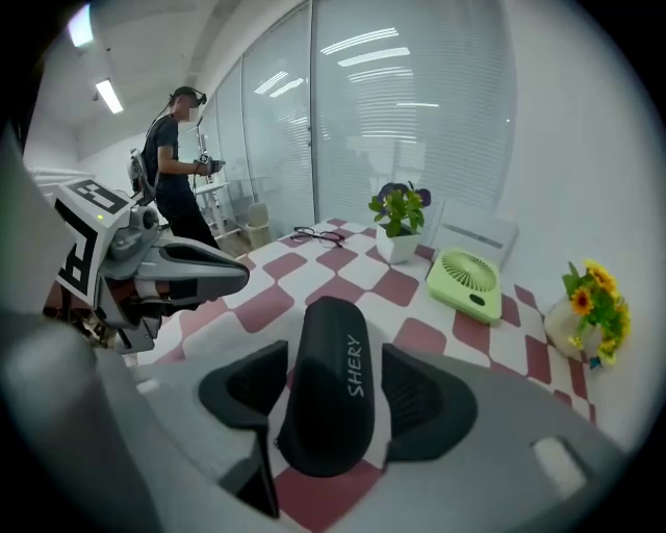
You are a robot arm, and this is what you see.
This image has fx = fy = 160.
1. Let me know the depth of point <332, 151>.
Approximately 85.1 centimetres.
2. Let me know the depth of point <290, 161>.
Approximately 109.6 centimetres.
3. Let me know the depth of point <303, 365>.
Approximately 10.9 centimetres.
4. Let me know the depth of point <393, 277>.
Approximately 27.7 centimetres.
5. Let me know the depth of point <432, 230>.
Approximately 72.2 centimetres.
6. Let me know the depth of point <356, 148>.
Approximately 75.6 centimetres.
